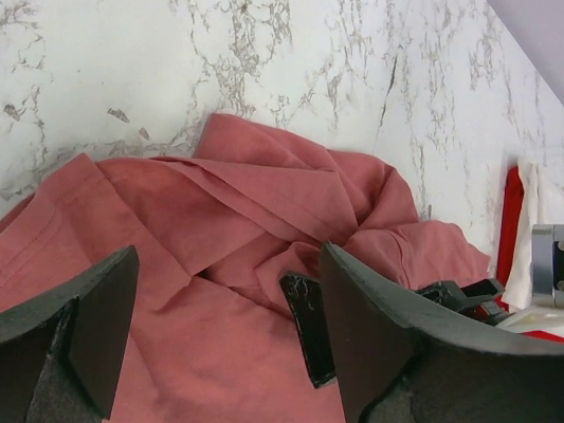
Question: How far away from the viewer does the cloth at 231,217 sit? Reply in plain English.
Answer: The estimated depth of the cloth at 231,217 from the camera is 0.281 m.

